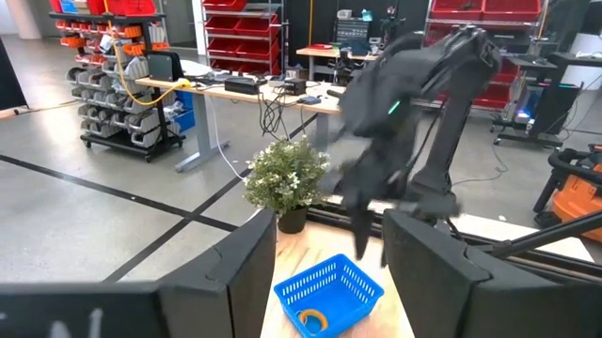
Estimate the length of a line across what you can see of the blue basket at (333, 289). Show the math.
True span ~ 15.2 cm
Edges: (290, 318), (370, 278)
Span in the image = sqrt((370 - 290)**2 + (318 - 278)**2) = 89 px
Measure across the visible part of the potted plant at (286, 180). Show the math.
True span ~ 15.6 cm
Edges: (250, 164), (318, 195)
Span in the image = sqrt((318 - 250)**2 + (195 - 164)**2) = 75 px
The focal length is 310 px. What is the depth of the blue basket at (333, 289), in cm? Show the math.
Distance = focal length * true span / span in the image = 310 * 15.2 / 89 = 52.9 cm
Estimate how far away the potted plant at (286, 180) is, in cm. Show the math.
Distance = focal length * true span / span in the image = 310 * 15.6 / 75 = 64.5 cm
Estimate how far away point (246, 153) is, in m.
3.096
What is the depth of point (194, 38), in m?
5.461
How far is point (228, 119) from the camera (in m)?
3.905
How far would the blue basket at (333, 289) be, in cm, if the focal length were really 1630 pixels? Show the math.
Distance = focal length * true span / span in the image = 1630 * 15.2 / 89 = 278.4 cm
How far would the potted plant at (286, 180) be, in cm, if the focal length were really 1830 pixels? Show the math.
Distance = focal length * true span / span in the image = 1830 * 15.6 / 75 = 380.6 cm
